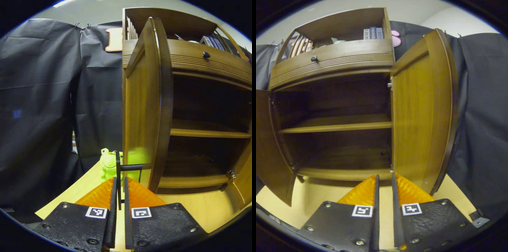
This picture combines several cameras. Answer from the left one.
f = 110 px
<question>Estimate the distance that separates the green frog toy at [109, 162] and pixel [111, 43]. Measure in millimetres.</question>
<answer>approximately 941 millimetres</answer>
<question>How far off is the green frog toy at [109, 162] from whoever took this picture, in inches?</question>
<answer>approximately 20.3 inches</answer>
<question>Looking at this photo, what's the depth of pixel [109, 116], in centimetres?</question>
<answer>approximately 73.9 centimetres</answer>
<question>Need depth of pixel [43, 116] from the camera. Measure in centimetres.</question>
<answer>approximately 43.3 centimetres</answer>
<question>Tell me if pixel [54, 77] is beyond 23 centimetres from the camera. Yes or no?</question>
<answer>yes</answer>
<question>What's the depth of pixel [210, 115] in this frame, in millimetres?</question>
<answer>approximately 509 millimetres</answer>
